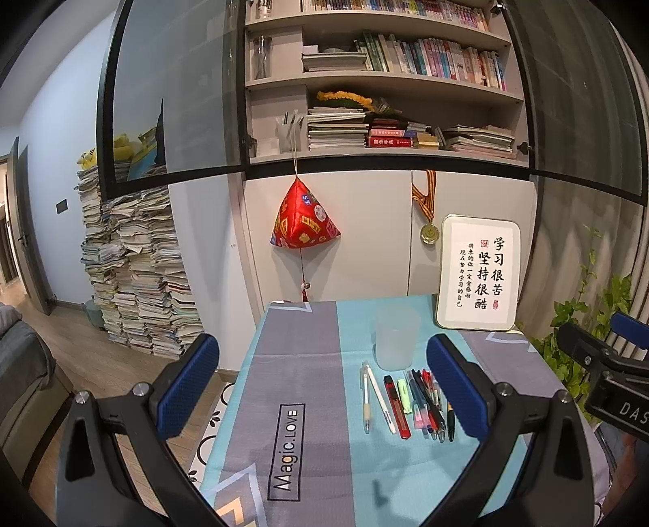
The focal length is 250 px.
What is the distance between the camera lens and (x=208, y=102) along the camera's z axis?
497 mm

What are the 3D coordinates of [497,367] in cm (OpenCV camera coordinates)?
(31.4, 18.8, 34.7)

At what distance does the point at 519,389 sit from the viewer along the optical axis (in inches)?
11.25

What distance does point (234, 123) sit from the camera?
0.635m

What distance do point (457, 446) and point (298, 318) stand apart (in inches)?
16.73

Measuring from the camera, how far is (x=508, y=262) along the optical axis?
433 millimetres

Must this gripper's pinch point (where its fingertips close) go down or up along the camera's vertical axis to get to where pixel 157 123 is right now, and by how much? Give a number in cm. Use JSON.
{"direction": "up", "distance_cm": 29.9}

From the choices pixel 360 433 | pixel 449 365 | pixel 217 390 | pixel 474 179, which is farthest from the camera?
pixel 217 390

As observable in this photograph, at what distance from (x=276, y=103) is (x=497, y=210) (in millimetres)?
842

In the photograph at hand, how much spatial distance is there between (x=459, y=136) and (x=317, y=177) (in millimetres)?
571

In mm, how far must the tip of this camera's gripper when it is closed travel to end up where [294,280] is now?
717

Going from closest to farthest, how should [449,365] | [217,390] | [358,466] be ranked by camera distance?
1. [449,365]
2. [358,466]
3. [217,390]

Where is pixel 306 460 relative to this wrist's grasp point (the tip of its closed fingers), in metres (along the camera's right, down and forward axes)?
(-0.024, 0.217, 0.115)

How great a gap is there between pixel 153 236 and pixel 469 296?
1085 mm

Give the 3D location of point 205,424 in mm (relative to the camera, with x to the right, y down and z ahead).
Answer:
(-490, 650, 771)

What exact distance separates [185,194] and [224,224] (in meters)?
0.173

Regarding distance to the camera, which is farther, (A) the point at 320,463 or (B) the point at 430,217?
(B) the point at 430,217

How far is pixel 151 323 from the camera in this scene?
3.332ft

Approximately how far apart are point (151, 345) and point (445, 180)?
5.160 feet

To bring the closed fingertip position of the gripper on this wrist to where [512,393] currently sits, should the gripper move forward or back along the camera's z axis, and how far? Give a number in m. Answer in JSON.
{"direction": "back", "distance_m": 0.072}

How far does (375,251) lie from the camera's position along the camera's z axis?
787 mm

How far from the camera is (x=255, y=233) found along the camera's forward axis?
781 millimetres

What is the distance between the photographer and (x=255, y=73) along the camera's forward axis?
0.638m

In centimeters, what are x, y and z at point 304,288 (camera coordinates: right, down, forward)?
(-6.2, 7.0, 71.8)

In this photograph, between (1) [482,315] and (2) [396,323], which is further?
(1) [482,315]

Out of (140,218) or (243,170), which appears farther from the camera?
(140,218)

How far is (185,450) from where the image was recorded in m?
0.641
